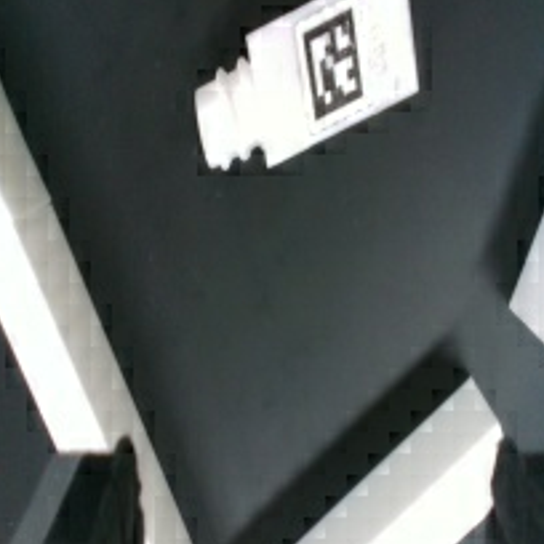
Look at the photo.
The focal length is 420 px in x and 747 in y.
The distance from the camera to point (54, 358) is 18.8 centimeters.
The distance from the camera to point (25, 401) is 22.0 centimeters.
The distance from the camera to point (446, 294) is 20.6 centimeters.
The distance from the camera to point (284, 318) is 21.1 centimeters.
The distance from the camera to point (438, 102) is 19.3 centimeters.
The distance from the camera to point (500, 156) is 19.6 centimeters.
